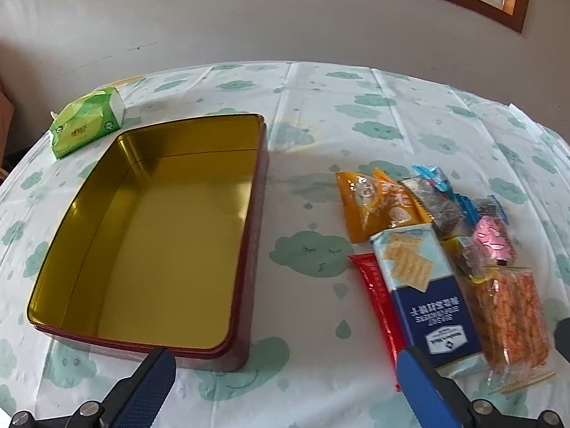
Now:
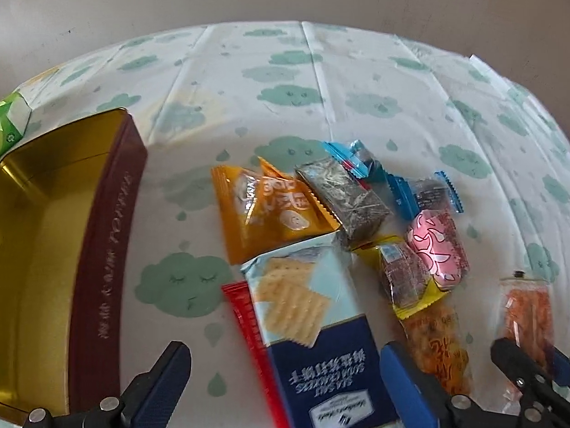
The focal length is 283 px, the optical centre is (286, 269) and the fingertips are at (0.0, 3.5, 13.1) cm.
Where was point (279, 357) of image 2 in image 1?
[403, 297]
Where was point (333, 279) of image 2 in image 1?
[433, 250]
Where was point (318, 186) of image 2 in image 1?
[415, 193]
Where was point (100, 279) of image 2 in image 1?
[254, 238]
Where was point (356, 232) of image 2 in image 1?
[442, 225]
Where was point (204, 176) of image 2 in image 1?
[322, 180]
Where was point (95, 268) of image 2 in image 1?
[253, 229]
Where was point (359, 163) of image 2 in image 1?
[440, 181]
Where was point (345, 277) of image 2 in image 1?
[441, 250]
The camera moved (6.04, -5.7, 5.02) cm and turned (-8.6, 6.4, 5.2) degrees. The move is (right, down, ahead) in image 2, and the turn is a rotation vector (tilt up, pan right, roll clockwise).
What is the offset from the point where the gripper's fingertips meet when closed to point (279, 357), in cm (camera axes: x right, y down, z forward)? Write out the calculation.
In image 1: (403, 297)
Lens distortion: small
With the camera's turn undone = (403, 297) rotated by (8.6, -6.4, -5.2) degrees = (367, 245)
Disparity in y = 245 − 357 = -112 px
Pixels from centre = 245 − 269 = -24 px
Depth = (focal length × move down − pixels from centre × move ahead) / disparity = (283 × (-5.7) − (-24) × 5.02) / (-112) = (-1613.1 − (-120.48)) / (-112) = -1492.62 / (-112) = 13.3 cm
Right of the camera ≈ -0.4 cm
Down from the camera ≈ 4.3 cm
From the fingertips = (right, down, depth) − fingertips = (-0.4, 4.3, 13.3) − (0.0, 3.5, 13.1) = (-0.4, 0.8, 0.2) cm
Would closing now pinch that exact spot? yes
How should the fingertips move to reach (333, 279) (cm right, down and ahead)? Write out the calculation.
In image 1: (433, 250)
Lens distortion: large, but it mostly cancels out here
With the camera's turn undone = (433, 250) rotated by (8.6, -6.4, -5.2) degrees = (394, 197)
Disparity in y = 197 − 279 = -82 px
Pixels from centre = 197 − 269 = -72 px
Depth = (focal length × move down − pixels from centre × move ahead) / disparity = (283 × (-5.7) − (-72) × 5.02) / (-82) = (-1613.1 − (-361.44)) / (-82) = -1251.66 / (-82) = 15.3 cm
Right of the camera = (x − centre x) × depth / focal length = (333 − 286) × 15.3 / 283 = 2.5 cm
Down from the camera = (y − centre y) × depth / focal length = (279 − 269) × 15.3 / 283 = 0.5 cm
From the fingertips = (right, down, depth) − fingertips = (2.5, 0.5, 15.3) − (0.0, 3.5, 13.1) = (2.5, -3.0, 2.2) cm
Would closing now pinch that exact spot? no
